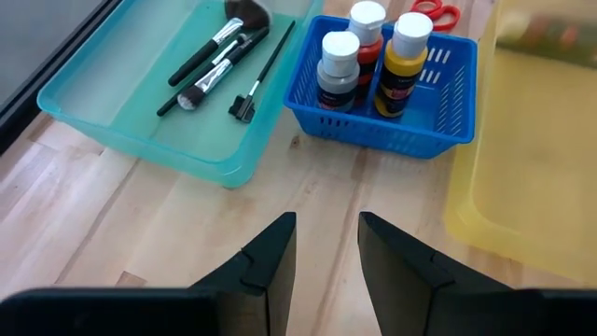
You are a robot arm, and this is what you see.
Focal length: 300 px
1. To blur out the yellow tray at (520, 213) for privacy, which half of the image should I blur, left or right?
right
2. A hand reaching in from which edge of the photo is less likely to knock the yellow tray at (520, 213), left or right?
left
